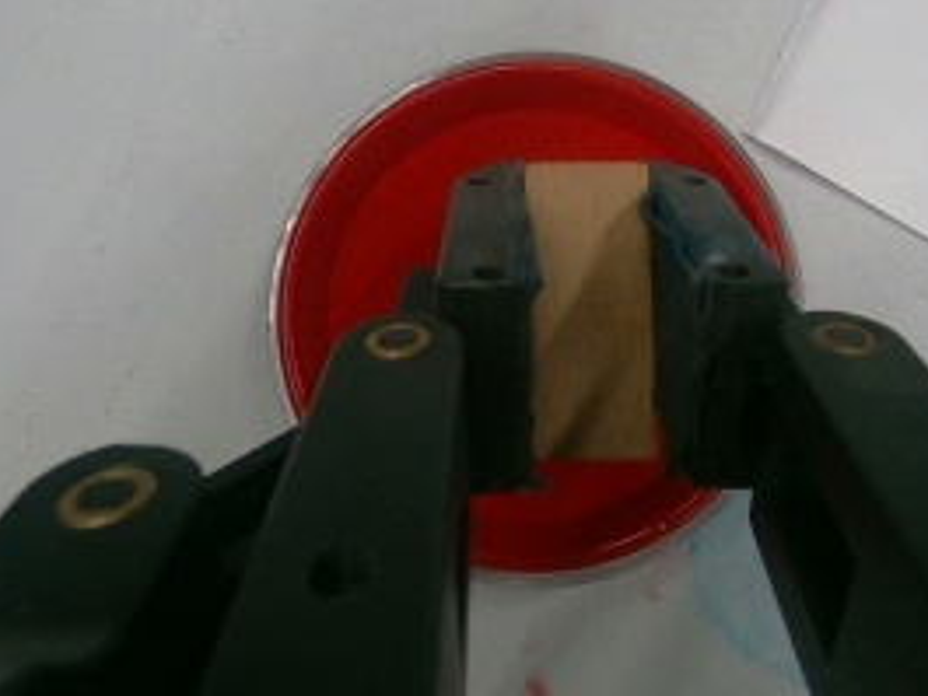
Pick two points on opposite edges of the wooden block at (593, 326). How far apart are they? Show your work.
Real size ≈ 4.0 cm
Endpoints: (589, 161), (597, 458)
Size in the image = sqrt((597 - 589)^2 + (458 - 161)^2) = 297 px
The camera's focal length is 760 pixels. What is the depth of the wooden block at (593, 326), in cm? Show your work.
Depth = focal length * real size / size in the image = 760 * 4.0 / 297 = 10.2 cm
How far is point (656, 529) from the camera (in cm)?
10.8
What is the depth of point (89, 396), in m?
0.128
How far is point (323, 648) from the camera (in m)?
0.046
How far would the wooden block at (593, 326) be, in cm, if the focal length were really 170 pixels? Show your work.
Depth = focal length * real size / size in the image = 170 * 4.0 / 297 = 2.3 cm
